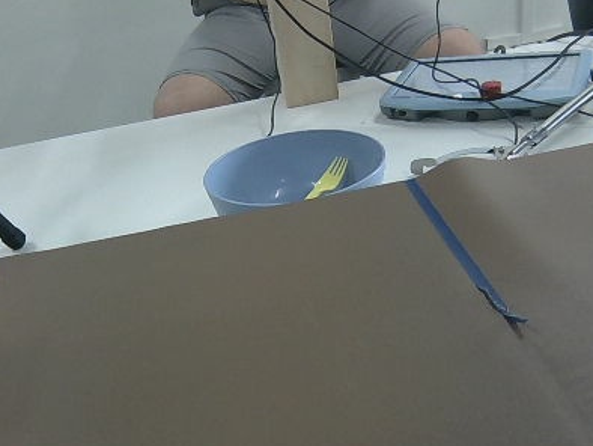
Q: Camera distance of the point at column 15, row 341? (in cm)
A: 51.8 cm from the camera.
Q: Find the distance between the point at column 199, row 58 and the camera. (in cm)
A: Roughly 138.6 cm from the viewpoint.
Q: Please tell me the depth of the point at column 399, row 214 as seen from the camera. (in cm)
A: Close to 60.3 cm.
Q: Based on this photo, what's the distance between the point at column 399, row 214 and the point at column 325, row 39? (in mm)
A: Looks like 645 mm.
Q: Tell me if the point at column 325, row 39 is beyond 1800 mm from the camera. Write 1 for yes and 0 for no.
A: 0
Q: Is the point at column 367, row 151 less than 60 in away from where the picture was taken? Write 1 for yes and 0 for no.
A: 1
